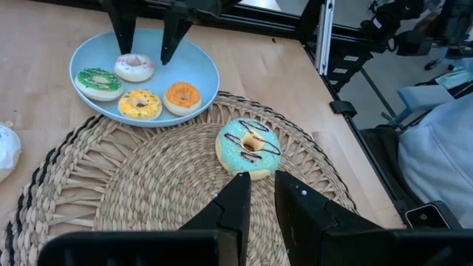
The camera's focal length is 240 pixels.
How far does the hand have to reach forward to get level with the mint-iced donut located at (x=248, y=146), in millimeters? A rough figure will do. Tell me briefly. Still 184 millimeters.
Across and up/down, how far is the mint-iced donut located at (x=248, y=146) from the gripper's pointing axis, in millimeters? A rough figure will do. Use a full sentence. Move the gripper 2 millimeters to the right and 61 millimeters down.
